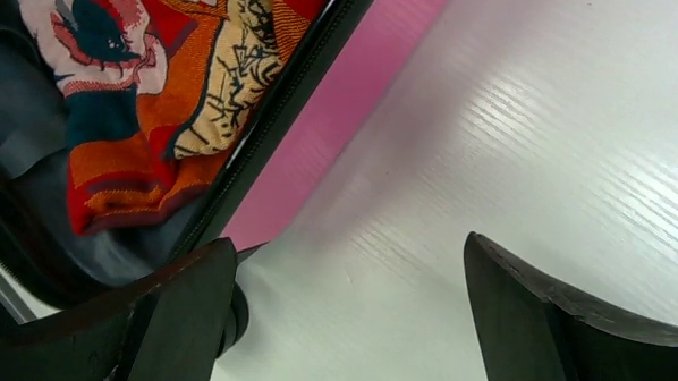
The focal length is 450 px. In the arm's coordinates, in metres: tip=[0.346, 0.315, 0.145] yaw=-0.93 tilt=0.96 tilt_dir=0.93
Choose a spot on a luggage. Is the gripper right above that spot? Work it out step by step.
Luggage: at (64, 268)
Spot straight below the gripper: (433, 226)
Gap right in the image ≈ -0.157 m
Gap up in the image ≈ -0.016 m
Image right, in the arm's axes = (cos(yaw), sin(yaw)) = (cos(-0.93), sin(-0.93)) = (0.598, -0.802)
Image up, in the arm's axes = (-sin(yaw), cos(yaw)) = (0.802, 0.598)
Move = gap right · image right + gap up · image up = -0.157 · (0.598, -0.802) + (-0.016) · (0.802, 0.598) = (-0.107, 0.116) m
Target = tip + move = (0.346, 0.315) + (-0.107, 0.116) = (0.239, 0.431) m
Distance to move = √((-0.107)² + 0.116²) = 0.158 m
Lined up (within 0.02 m)? 0.158 ≥ 0.02, so no
